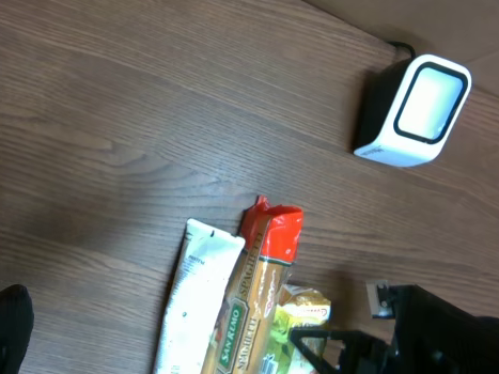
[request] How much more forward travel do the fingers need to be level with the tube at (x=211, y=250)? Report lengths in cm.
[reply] That'd be 23.7 cm.
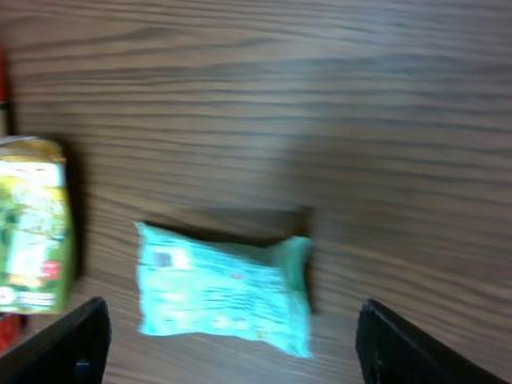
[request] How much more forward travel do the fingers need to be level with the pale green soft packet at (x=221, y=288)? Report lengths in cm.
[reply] That'd be 11.5 cm.
